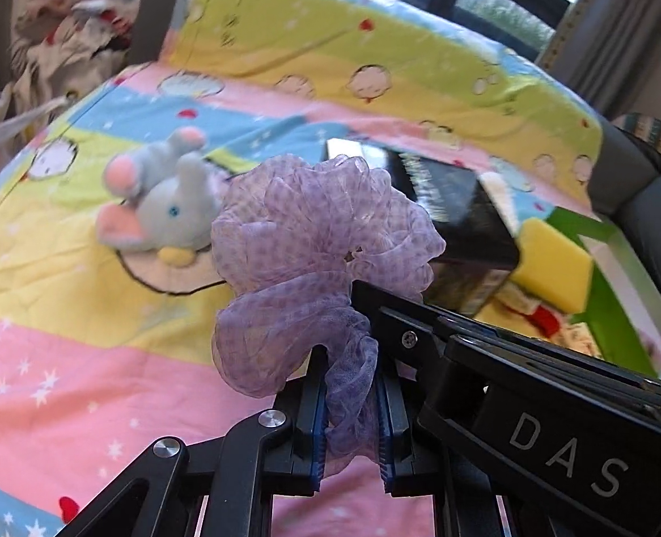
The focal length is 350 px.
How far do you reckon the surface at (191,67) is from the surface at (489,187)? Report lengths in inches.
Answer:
Roughly 19.5in
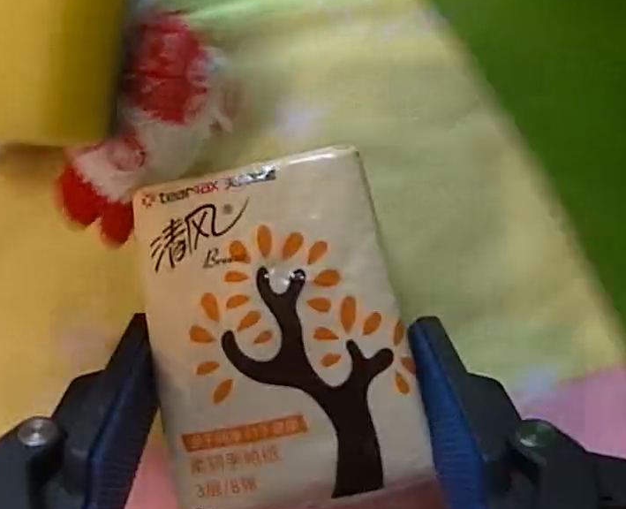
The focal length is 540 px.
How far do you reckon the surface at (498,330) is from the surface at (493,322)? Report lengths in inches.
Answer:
Roughly 0.1in
